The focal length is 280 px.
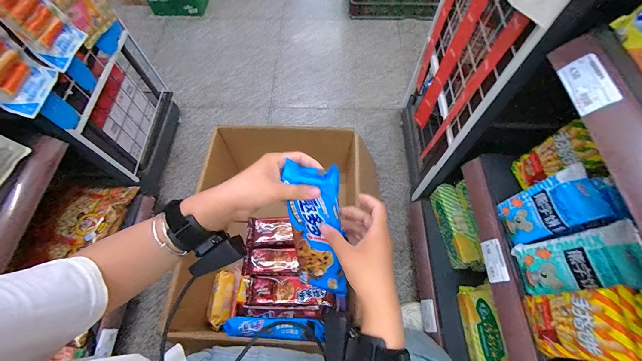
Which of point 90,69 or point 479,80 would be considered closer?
point 479,80

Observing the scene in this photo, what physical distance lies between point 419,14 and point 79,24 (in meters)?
1.488

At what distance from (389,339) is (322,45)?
150.7 cm

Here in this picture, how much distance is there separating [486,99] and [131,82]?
1.033 m

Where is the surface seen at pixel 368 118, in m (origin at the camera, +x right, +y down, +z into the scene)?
(0.205, -0.266, 1.228)

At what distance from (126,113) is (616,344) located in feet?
3.913

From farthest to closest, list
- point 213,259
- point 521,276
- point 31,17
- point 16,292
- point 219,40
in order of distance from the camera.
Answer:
point 219,40 > point 31,17 > point 521,276 > point 213,259 > point 16,292

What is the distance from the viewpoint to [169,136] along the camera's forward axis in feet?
3.711

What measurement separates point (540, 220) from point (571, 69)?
0.248 meters

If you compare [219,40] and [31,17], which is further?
[219,40]

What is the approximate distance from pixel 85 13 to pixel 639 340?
1.175 meters

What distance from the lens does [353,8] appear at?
148.5cm

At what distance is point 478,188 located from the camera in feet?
2.175

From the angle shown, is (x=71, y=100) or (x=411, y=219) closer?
(x=71, y=100)

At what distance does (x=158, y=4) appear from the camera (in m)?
1.488

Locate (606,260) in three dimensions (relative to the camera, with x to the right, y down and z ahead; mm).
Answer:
(407, 115, 406)

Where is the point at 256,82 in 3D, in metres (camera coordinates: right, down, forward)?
(-0.300, -0.454, 1.320)

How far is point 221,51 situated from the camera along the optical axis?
1434 millimetres

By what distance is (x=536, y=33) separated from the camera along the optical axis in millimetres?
399

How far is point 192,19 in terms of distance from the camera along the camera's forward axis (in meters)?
1.565

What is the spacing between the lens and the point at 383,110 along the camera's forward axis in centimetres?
124.5

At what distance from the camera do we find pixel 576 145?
0.496 metres

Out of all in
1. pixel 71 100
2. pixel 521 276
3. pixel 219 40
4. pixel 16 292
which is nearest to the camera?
pixel 16 292
